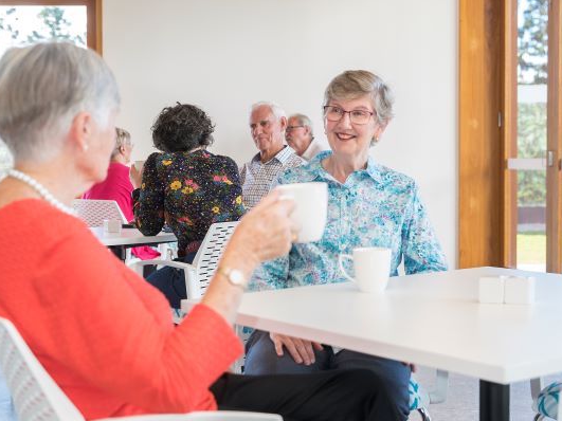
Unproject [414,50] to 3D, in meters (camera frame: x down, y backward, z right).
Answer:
(-1.12, -6.39, 0.94)

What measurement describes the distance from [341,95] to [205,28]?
429 cm

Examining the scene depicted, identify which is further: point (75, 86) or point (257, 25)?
point (257, 25)

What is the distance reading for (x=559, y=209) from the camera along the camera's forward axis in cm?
519

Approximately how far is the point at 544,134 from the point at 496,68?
0.93 m

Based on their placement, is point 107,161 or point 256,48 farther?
point 256,48

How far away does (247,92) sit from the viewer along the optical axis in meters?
6.65

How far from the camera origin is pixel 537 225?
5.51 metres

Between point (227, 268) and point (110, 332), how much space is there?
0.23 metres

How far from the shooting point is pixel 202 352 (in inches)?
52.6

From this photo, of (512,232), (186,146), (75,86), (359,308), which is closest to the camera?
(75,86)

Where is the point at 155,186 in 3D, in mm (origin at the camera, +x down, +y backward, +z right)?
(-106, -4038, -559)

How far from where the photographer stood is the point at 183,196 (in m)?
4.01

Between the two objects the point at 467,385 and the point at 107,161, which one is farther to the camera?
the point at 467,385

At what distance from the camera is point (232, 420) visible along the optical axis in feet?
4.63

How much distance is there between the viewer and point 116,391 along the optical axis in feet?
4.24

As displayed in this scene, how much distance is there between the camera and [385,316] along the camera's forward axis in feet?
5.57

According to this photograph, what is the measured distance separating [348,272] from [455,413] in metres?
1.57

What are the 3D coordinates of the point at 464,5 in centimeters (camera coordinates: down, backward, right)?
(-141, -627, 126)

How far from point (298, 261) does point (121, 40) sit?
4673 millimetres

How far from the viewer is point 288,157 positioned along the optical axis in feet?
18.6

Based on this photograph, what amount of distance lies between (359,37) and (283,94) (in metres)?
0.68

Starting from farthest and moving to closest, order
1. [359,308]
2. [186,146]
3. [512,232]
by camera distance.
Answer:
[512,232] → [186,146] → [359,308]
